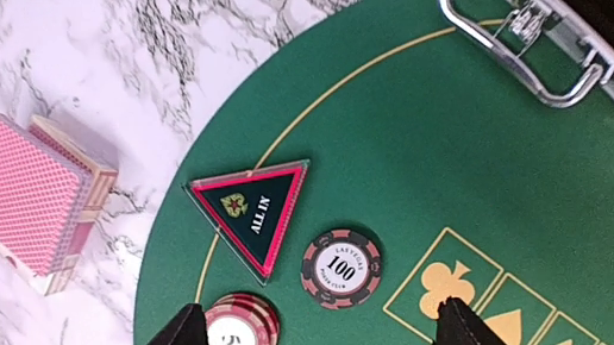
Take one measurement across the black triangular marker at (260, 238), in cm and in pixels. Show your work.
Real span ≈ 5.3 cm
Opposite edges: (249, 177), (268, 277)
Span in pixels = sqrt((268 - 249)^2 + (277 - 177)^2) = 102 px
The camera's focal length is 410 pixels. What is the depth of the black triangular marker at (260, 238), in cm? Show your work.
Depth = focal length * real span / span in pixels = 410 * 5.3 / 102 = 21.3 cm
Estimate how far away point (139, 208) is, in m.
0.215
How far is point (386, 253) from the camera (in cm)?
20.3
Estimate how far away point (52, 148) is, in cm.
20.3
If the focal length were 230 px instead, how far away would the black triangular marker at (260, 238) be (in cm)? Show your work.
Depth = focal length * real span / span in pixels = 230 * 5.3 / 102 = 12.0 cm
